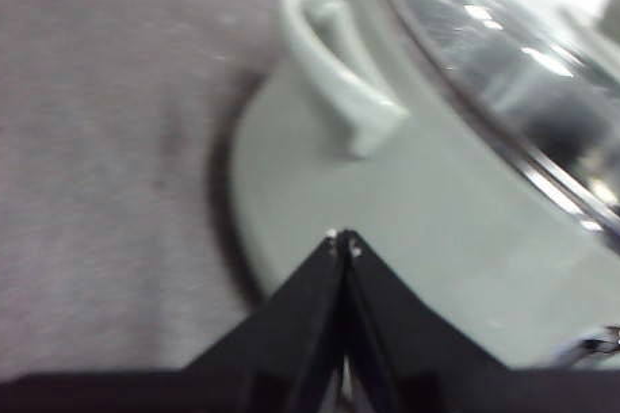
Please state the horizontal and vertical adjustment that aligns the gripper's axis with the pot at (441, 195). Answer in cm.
right by 3.3, down by 2.1
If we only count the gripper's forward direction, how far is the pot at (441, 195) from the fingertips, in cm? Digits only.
7.0
